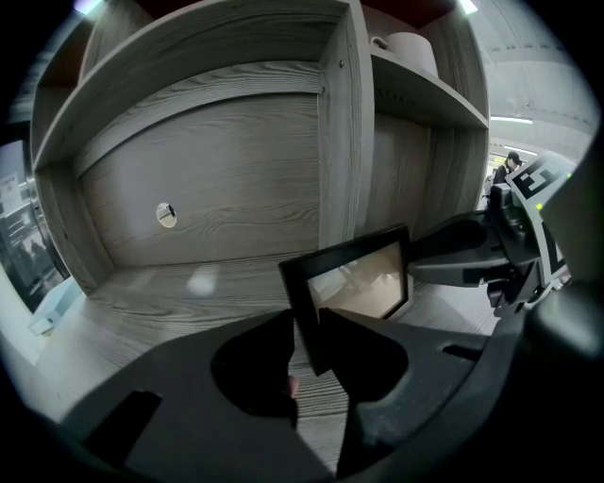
> What's the range from the camera to the divider at column 345, row 132? Use a full sentence.
The divider at column 345, row 132 sits 11 cm from the camera.
> 7 cm: is the spot at column 397, row 248 farther than that from the camera? Write 1 for yes and 0 for no.
1
> Please compute the straight-line distance between the divider at column 345, row 132 and the spot at column 202, row 200. Use a full sentence.
The Euclidean distance from the divider at column 345, row 132 to the spot at column 202, row 200 measures 24 cm.
